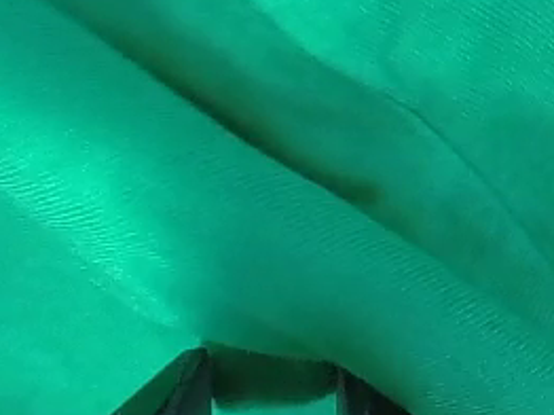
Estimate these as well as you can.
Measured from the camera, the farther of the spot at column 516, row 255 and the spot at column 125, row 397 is the spot at column 125, row 397.
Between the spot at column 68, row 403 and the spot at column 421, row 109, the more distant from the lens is the spot at column 68, row 403.
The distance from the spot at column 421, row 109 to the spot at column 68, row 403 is 3.8 inches.
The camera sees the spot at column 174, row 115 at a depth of 4.7 inches.
